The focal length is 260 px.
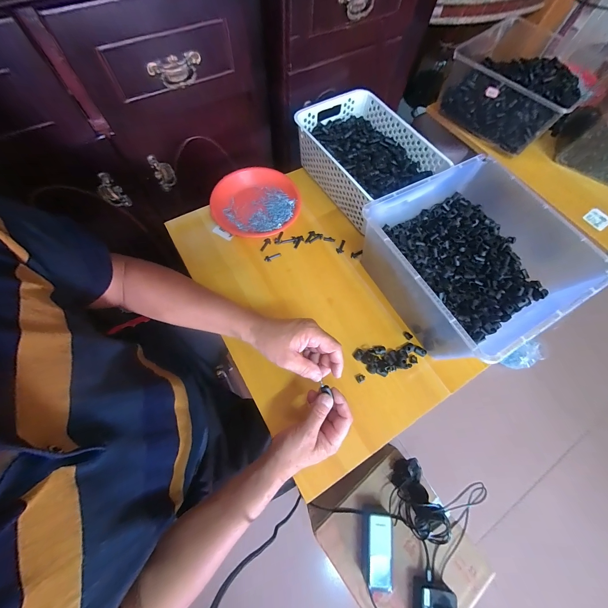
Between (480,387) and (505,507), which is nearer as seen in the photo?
(505,507)

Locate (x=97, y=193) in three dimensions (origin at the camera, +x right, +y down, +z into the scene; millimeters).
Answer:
(-433, -231, 547)

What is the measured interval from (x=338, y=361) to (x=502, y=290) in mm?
385

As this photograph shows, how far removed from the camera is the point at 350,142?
0.597m

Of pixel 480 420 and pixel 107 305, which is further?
pixel 480 420

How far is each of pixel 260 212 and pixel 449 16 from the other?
3.322 feet

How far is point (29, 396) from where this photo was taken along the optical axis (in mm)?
200

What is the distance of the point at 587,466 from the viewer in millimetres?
823

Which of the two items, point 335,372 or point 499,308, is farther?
point 499,308

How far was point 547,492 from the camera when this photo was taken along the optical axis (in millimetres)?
808

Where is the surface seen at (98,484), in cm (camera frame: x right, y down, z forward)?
(-18.3, 16.1, 23.3)

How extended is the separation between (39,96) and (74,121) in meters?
0.049

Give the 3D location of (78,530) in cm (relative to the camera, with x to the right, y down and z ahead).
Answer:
(-17.9, 18.0, 20.8)

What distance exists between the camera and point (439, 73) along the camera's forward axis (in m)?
1.301

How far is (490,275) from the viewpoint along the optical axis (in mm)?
522

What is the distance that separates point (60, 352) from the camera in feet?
0.750

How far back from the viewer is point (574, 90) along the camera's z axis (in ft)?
2.171

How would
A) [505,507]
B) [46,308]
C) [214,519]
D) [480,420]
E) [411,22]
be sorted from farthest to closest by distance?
[480,420], [505,507], [411,22], [214,519], [46,308]

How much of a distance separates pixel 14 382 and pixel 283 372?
1.097 feet

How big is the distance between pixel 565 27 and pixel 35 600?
2.024m

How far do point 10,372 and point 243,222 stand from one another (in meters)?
0.450

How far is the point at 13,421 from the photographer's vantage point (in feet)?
0.615

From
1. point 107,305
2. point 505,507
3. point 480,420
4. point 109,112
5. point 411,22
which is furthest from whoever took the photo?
point 480,420
